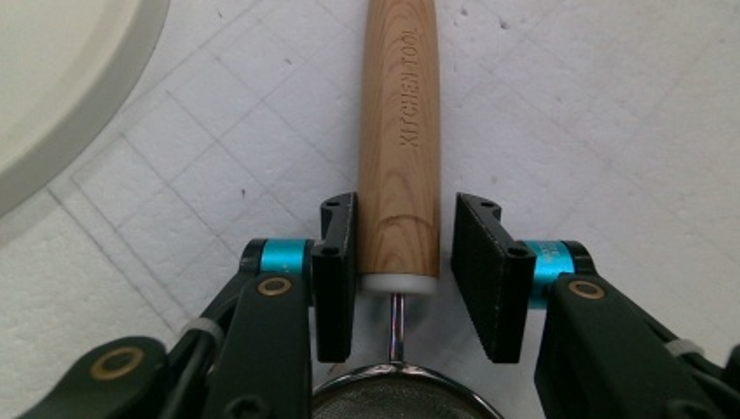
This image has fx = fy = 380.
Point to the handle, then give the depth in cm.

<402, 131>, 9.0 centimetres

